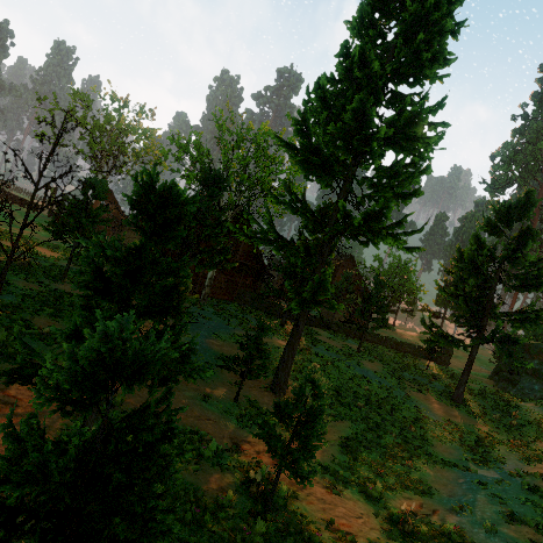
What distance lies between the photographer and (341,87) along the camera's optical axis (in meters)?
15.9

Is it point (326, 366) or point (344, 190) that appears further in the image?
point (326, 366)

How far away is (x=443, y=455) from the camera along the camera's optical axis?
1683cm

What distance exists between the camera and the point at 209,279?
91.5 ft

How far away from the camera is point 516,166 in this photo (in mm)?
59333

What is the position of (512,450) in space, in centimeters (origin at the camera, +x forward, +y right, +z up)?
(1802, 1218, -903)

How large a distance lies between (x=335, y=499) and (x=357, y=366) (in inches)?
565

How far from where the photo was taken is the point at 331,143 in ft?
51.2

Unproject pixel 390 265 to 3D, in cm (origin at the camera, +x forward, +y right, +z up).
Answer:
(4359, 1431, 71)

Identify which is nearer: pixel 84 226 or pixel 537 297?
pixel 84 226

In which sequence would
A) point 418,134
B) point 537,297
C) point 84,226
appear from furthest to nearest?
point 537,297, point 84,226, point 418,134

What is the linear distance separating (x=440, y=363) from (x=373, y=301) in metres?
13.2

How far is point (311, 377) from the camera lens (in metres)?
9.05

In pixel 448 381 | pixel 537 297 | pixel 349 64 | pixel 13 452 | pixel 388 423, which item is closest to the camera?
pixel 13 452

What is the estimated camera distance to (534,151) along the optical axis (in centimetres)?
5820

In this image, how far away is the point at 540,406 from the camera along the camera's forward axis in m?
24.8

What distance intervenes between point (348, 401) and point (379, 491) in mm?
7541

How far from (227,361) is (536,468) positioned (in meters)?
15.1

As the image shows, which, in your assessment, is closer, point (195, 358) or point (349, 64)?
point (349, 64)

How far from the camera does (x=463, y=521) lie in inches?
443

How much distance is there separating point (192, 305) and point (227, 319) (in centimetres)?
303

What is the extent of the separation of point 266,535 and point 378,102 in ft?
52.6

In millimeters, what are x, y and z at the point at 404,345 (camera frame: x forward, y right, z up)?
(36635, 13436, -7473)
